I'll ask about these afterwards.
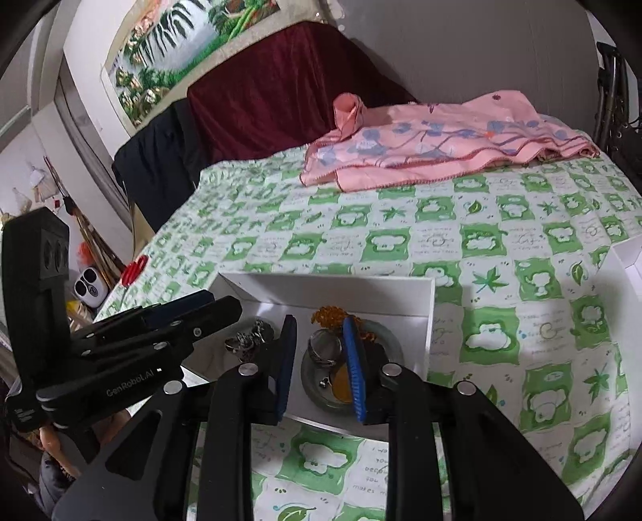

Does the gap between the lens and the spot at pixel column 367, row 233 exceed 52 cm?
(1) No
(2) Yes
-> 1
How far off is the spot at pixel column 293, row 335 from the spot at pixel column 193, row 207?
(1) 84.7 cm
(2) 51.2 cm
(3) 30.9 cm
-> 2
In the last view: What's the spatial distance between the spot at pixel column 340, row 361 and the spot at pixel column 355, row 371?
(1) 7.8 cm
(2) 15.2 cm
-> 1
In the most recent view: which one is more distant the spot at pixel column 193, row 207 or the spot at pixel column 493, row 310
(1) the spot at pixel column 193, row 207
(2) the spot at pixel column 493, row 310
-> 1
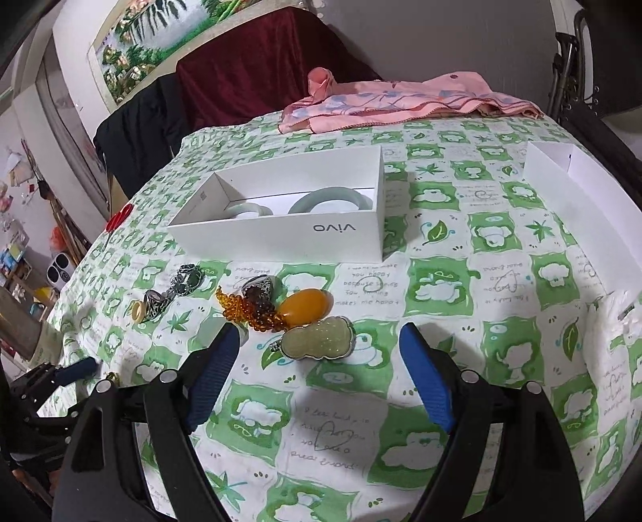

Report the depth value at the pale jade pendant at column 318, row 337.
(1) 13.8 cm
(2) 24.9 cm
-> 1
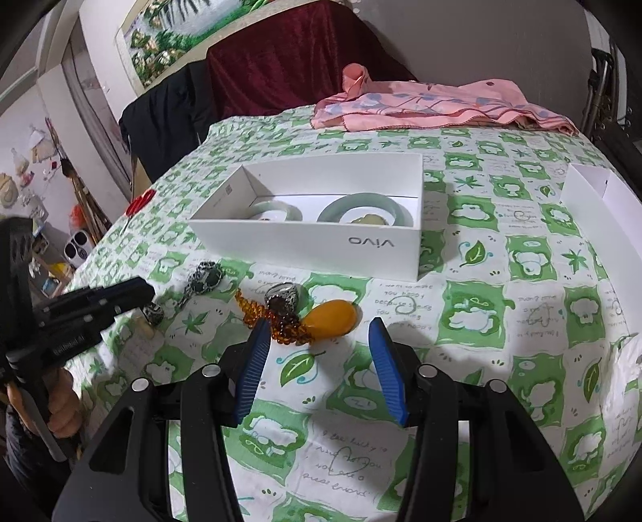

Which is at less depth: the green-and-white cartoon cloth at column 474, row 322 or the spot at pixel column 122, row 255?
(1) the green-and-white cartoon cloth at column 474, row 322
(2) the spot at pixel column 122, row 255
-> 1
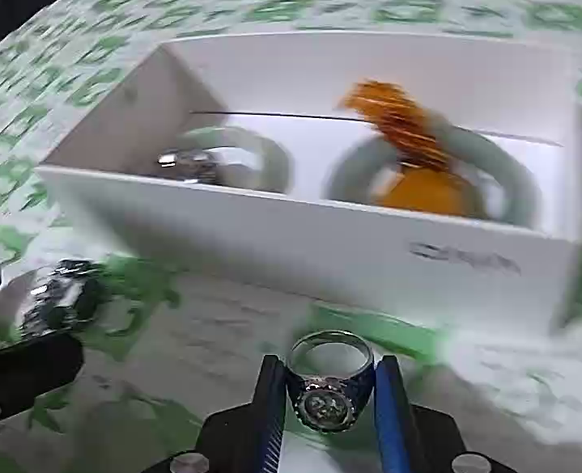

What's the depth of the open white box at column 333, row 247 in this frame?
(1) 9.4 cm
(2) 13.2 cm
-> 2
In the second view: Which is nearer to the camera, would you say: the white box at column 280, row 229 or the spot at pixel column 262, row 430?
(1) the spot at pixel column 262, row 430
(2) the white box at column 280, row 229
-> 1
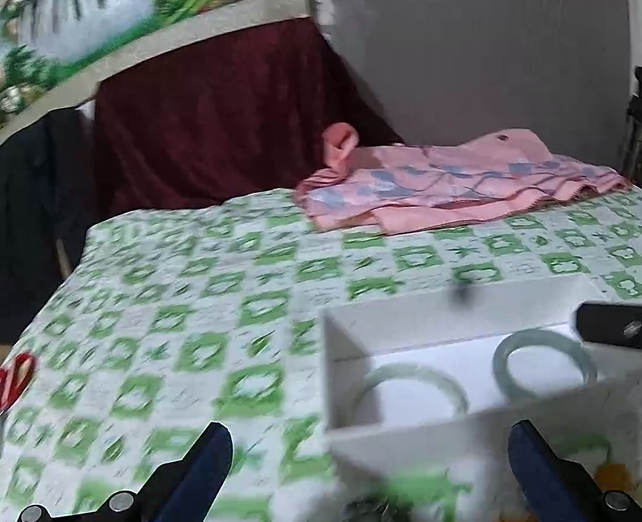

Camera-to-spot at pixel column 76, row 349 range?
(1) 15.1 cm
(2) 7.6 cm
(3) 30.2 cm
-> 3
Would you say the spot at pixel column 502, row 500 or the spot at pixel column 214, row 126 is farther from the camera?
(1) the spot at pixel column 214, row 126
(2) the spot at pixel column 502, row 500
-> 1
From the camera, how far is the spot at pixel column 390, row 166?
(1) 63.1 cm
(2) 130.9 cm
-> 1
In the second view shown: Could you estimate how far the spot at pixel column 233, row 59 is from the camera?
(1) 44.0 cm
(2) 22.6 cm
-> 1
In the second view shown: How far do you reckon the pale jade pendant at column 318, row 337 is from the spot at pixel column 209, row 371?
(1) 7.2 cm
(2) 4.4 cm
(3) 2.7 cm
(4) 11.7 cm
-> 1
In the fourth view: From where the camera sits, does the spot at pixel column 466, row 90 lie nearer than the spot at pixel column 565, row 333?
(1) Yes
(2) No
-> 2
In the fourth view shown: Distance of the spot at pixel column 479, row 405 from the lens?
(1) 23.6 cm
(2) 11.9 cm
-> 2
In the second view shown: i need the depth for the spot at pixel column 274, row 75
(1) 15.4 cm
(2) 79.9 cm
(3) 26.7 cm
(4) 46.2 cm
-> 4
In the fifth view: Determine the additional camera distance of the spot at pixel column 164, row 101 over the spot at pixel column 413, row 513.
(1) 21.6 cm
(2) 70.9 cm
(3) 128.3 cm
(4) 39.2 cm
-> 4
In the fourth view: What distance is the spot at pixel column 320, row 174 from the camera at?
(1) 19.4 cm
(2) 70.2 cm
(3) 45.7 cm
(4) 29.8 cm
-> 1
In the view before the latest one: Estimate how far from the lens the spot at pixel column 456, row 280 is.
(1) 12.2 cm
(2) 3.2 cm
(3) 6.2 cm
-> 1
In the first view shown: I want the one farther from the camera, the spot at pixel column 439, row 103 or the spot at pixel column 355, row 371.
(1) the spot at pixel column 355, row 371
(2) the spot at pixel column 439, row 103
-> 2
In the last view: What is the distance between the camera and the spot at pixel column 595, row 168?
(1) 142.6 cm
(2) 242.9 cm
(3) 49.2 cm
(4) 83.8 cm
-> 3
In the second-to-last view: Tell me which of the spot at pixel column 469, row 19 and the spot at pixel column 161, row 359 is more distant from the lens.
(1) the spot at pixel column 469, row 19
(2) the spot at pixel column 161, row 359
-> 1
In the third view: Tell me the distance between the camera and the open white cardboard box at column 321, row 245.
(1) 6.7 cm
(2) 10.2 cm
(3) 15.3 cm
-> 3
